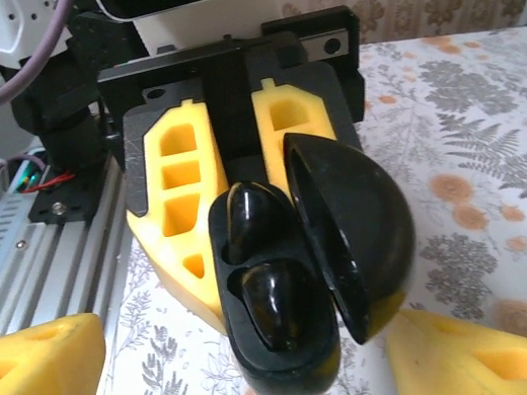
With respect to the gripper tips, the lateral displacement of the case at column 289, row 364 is 0.7 centimeters right.
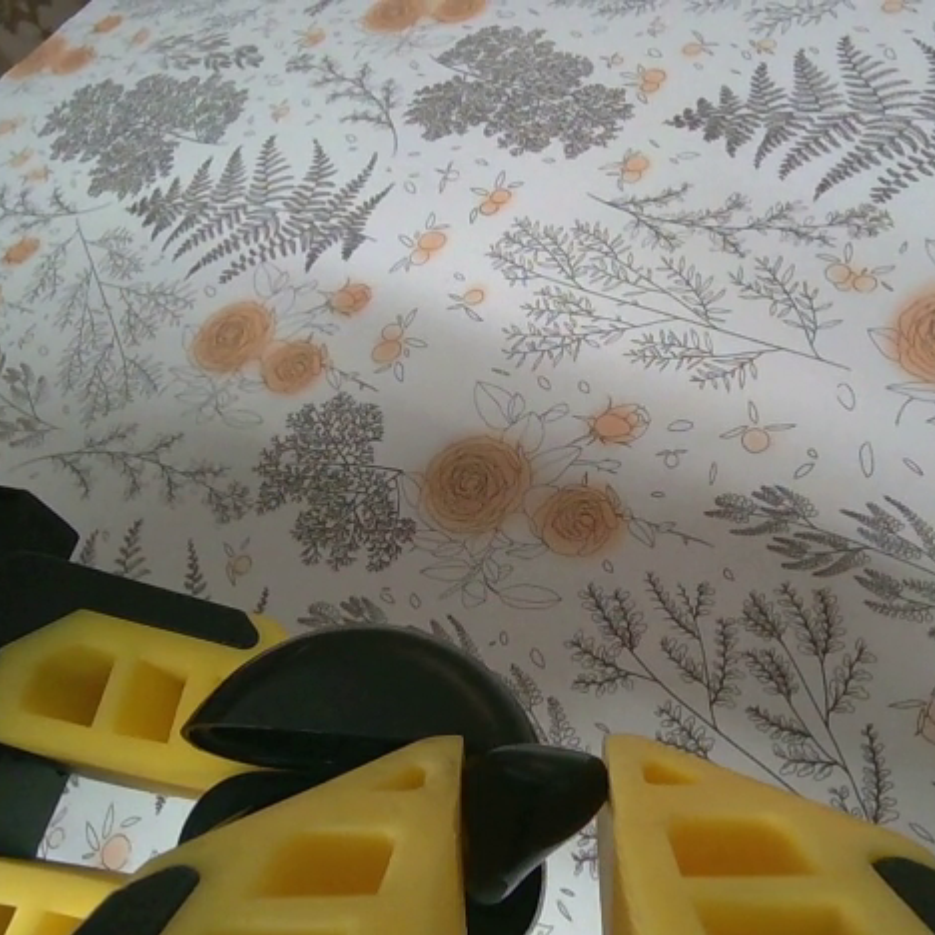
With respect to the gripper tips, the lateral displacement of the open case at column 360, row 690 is 2.1 centimeters left.
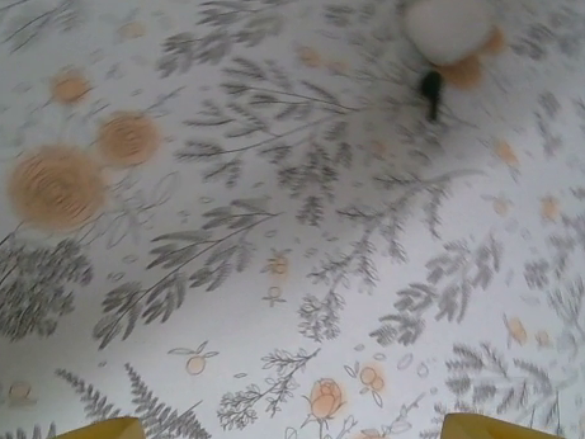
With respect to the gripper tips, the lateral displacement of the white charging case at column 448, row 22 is 10.0 centimeters right.
